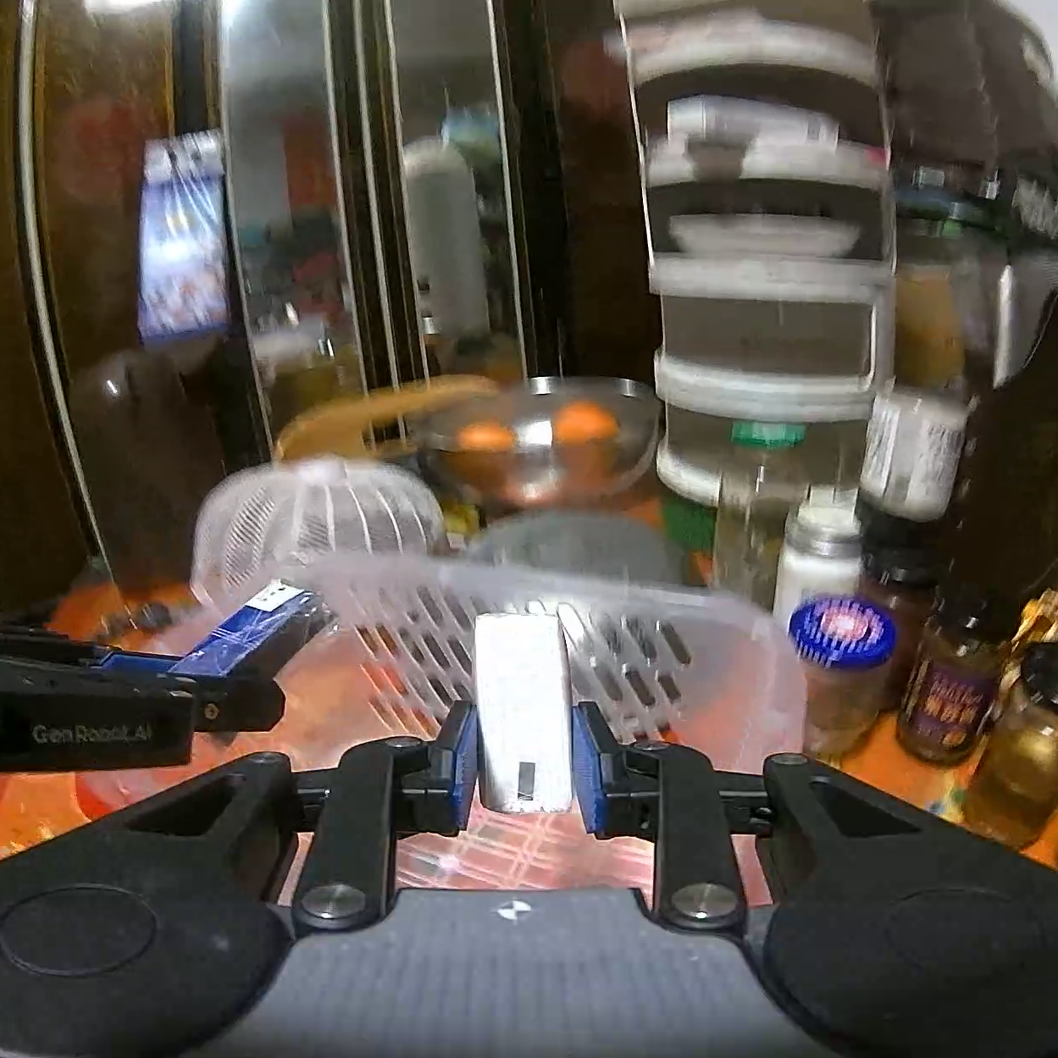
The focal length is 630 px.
> Where is the white tissue pack relative to the basket at pixel (701,644) in the image, left or right?
left
> From this view, does the white tissue pack appear narrower than 4 cm? Yes or no?
yes
> Relative to the white tissue pack, which way is the blue box at pixel (260,626) in the photo: right or left?
left
> Is the basket at pixel (701,644) positioned nearer to the camera than the white tissue pack, or farther away from it? Answer with closer or farther.
farther
> Depth from the camera, the white tissue pack as reference: is the blue box at pixel (260,626) closer or farther?
farther
